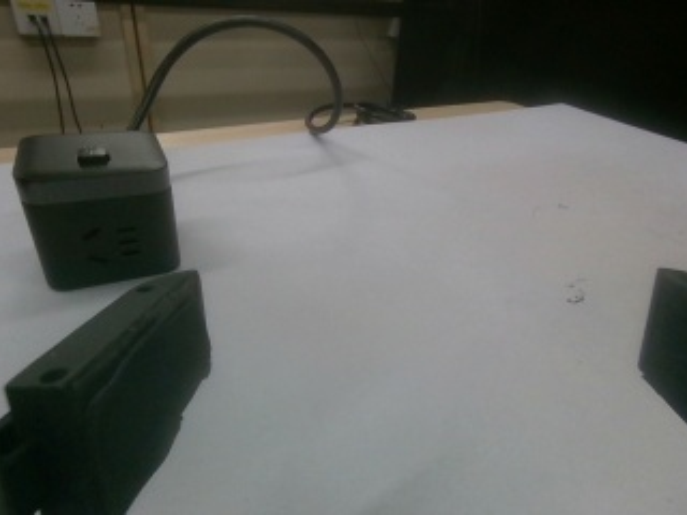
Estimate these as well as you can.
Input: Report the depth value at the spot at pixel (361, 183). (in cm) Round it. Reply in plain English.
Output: Along the camera's viewing axis, the spot at pixel (361, 183) is 37 centimetres out.
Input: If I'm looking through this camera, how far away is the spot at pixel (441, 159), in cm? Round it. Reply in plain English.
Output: From the look of it, the spot at pixel (441, 159) is 43 centimetres from the camera.
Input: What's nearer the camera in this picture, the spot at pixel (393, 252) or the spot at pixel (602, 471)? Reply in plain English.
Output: In this photo, of the spot at pixel (393, 252) and the spot at pixel (602, 471), the one closer to the camera is the spot at pixel (602, 471).
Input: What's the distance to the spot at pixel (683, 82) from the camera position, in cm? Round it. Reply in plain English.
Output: From where the picture was taken, the spot at pixel (683, 82) is about 78 centimetres away.
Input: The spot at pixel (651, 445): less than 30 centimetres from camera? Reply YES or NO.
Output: YES
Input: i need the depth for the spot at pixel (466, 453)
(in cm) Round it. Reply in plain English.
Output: The spot at pixel (466, 453) appears at a camera distance of 17 centimetres.
